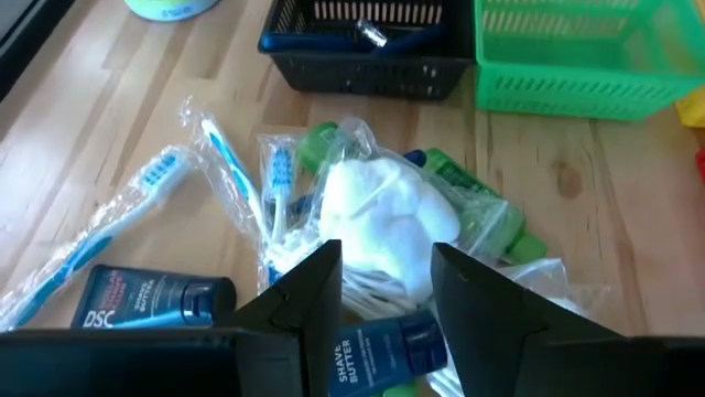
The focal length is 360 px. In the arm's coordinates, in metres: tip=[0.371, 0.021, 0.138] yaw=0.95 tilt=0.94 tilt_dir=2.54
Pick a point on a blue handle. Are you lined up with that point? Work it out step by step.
Blue handle: pixel (91, 248)
Going straight down, the gripper lands at: (381, 326)
Offset right in the picture ≈ -0.186 m
Offset up in the picture ≈ 0.059 m
Picture right, in the arm's axes = (cos(yaw), sin(yaw)) = (cos(0.95), sin(0.95)) = (0.582, 0.813)
Picture up, in the arm's axes = (-sin(yaw), cos(yaw)) = (-0.813, 0.582)
Move = offset right × picture right + offset up × picture up = -0.186 × (0.582, 0.813) + 0.059 × (-0.813, 0.582) = (-0.156, -0.117) m
New position = tip + move = (0.371, 0.021) + (-0.156, -0.117) = (0.215, -0.096) m
Length of the move = √((-0.156)² + (-0.117)²) = 0.195 m
Lined up (within 0.02 m)? 0.195 ≥ 0.02, so no
